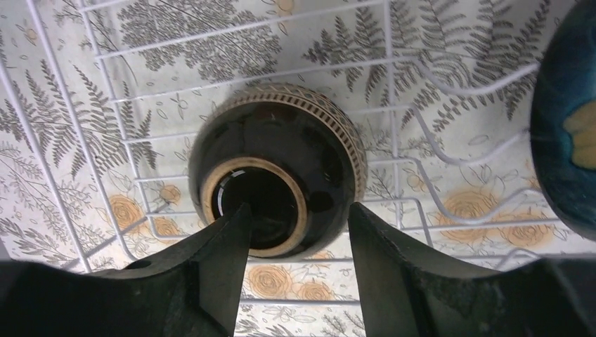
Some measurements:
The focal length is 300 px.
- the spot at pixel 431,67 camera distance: 8 inches.
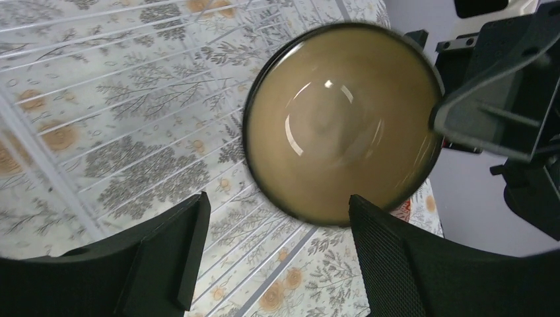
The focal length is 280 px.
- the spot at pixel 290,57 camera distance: 6 inches.
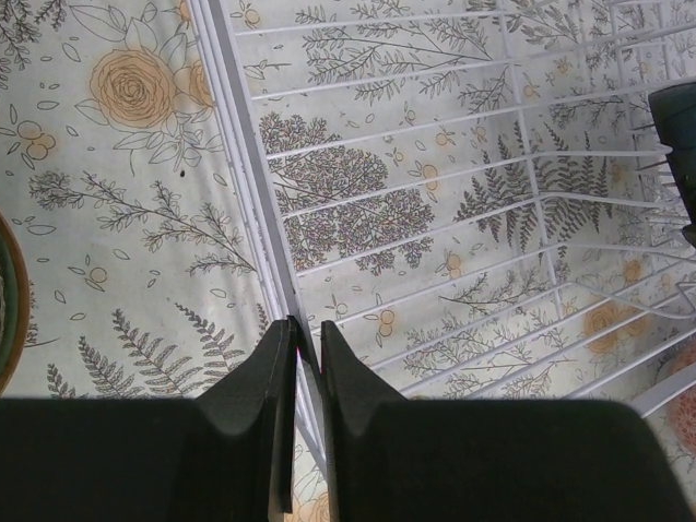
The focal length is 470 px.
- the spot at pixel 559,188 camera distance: 14 inches.
